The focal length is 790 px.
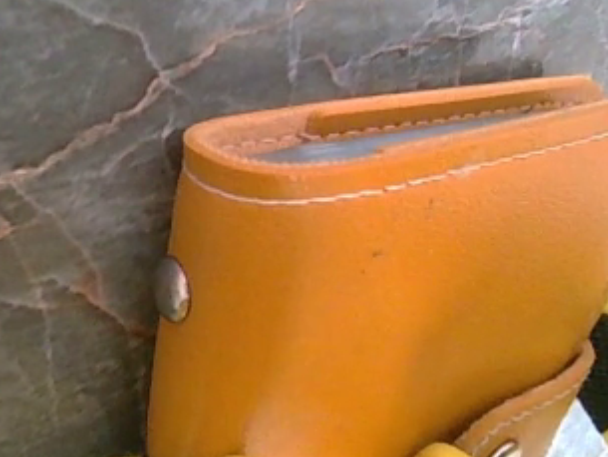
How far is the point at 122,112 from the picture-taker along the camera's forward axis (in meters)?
0.070

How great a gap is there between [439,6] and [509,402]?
5.6 centimetres

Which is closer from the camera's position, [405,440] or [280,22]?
[280,22]

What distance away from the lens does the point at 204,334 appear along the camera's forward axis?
0.077 m

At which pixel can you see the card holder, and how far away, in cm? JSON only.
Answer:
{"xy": [397, 306], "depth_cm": 8.7}

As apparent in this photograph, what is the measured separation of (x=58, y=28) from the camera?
2.41 inches

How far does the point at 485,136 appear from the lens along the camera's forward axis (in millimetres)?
85

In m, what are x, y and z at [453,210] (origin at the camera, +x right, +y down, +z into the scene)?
(0.015, -0.002, 0.086)

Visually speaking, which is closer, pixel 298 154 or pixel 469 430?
pixel 298 154

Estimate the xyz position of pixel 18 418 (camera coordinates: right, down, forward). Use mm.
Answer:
(-30, 20, 79)

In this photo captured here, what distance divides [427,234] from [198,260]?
0.025 m

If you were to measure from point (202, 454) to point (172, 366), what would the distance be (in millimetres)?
10

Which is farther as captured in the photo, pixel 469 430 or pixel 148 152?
pixel 469 430

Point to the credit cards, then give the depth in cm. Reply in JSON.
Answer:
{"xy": [377, 142], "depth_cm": 8.0}

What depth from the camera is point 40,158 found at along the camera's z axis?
66 millimetres

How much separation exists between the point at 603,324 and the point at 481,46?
5.8 cm

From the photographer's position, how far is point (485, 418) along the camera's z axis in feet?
0.375

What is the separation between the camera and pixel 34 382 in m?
0.078

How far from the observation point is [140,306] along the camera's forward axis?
0.276 ft
